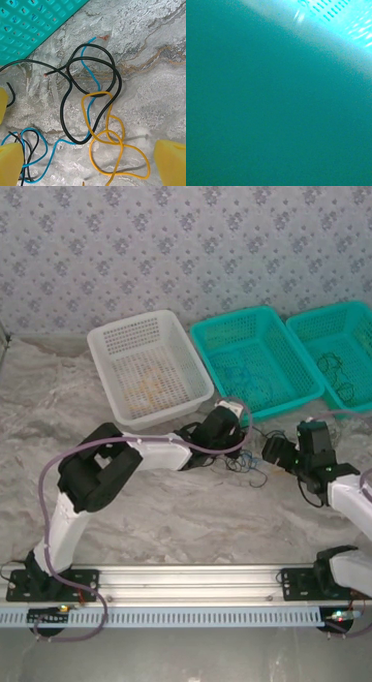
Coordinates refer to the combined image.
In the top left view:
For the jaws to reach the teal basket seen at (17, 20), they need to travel 0.059m left, 0.068m up and 0.074m forward.
